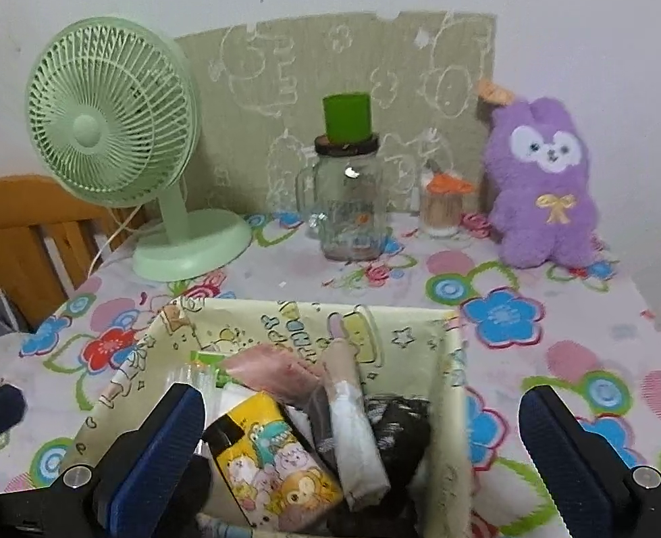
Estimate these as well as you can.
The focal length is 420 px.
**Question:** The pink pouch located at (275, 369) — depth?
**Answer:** 230 millimetres

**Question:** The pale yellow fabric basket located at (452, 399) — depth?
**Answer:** 186 millimetres

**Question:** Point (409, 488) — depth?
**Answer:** 208 millimetres

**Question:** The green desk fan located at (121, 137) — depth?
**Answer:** 352 millimetres

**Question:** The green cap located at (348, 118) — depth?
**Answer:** 407 millimetres

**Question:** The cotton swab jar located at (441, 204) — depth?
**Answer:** 490 millimetres

